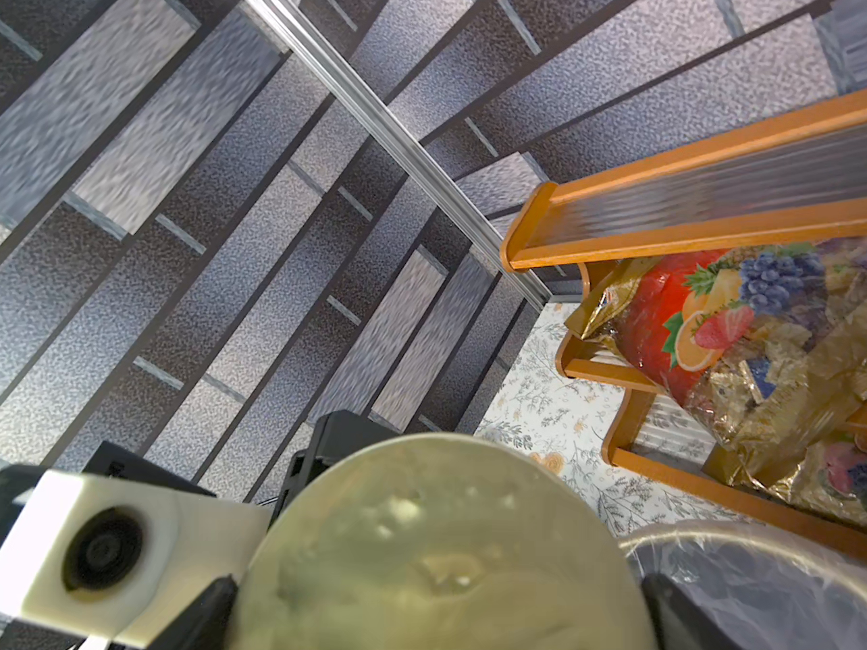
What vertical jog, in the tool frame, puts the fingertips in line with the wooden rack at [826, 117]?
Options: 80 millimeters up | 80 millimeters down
80 millimeters up
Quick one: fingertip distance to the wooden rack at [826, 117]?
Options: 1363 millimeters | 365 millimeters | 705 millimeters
365 millimeters
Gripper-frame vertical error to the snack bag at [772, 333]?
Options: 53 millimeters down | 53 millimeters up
53 millimeters down
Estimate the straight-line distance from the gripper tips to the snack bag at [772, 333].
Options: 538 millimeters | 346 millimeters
346 millimeters
